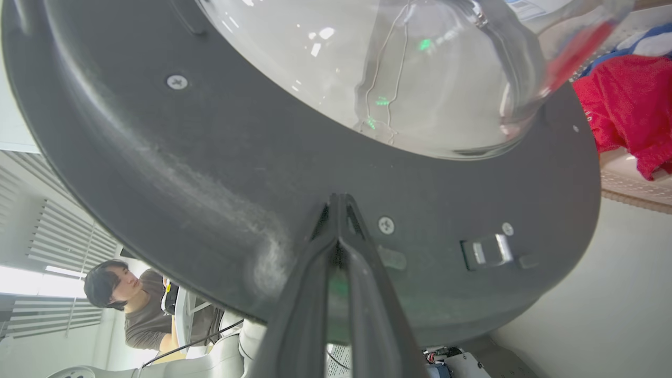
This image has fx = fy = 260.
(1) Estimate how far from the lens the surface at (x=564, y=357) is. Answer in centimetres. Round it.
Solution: 47
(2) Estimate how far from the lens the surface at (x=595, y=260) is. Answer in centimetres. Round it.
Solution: 44
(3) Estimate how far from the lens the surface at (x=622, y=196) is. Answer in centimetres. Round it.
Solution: 41
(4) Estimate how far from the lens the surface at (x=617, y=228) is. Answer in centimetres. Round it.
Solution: 42
